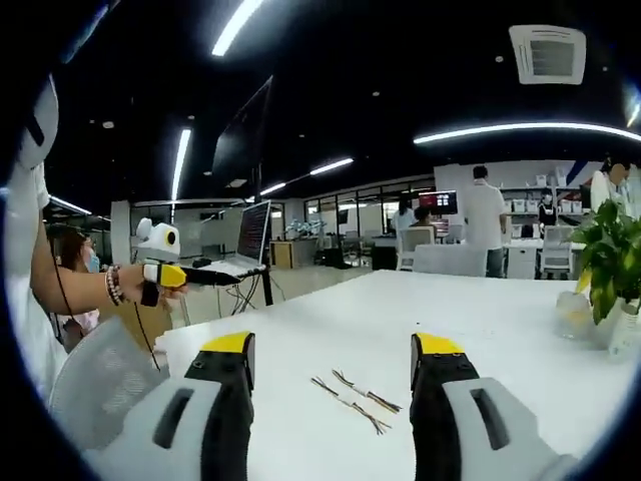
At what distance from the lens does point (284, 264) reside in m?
5.380

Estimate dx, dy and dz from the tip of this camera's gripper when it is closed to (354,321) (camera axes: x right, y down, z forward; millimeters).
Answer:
(65, 177, 472)

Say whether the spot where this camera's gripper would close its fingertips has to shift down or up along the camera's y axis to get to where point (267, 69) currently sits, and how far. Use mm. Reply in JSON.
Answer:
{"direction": "up", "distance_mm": 1870}

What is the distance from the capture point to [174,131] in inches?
88.02

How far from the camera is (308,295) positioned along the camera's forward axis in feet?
2.899

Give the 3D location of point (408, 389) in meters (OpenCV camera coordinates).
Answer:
(0.136, 0.250, 0.281)

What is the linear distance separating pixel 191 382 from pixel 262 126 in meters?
0.690

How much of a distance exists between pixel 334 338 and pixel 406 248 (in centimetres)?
221.0

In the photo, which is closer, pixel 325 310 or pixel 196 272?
pixel 196 272

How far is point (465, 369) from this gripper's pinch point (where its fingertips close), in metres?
0.079

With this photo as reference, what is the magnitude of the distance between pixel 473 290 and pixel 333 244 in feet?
15.770

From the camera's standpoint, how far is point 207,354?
0.251 feet

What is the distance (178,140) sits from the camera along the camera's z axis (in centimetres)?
249.1

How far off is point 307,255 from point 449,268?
4569 millimetres

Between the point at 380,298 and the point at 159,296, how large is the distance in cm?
71.7

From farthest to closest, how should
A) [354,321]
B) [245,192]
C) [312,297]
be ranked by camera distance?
[245,192] > [312,297] > [354,321]

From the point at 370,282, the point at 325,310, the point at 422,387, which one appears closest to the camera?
the point at 422,387

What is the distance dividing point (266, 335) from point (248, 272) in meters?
0.257

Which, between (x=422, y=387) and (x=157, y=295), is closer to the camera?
(x=422, y=387)

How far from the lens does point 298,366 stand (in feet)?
1.258

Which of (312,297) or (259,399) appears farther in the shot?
(312,297)

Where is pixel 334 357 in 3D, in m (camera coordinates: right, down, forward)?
(0.012, 0.249, 0.416)

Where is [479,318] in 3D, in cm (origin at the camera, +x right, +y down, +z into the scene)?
(44.2, 21.9, 47.7)

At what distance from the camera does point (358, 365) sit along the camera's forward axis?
0.378 m

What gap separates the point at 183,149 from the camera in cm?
271.3

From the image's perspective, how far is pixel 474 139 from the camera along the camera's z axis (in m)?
3.478

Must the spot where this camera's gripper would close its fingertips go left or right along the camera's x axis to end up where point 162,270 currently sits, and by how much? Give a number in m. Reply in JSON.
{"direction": "left", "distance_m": 0.226}
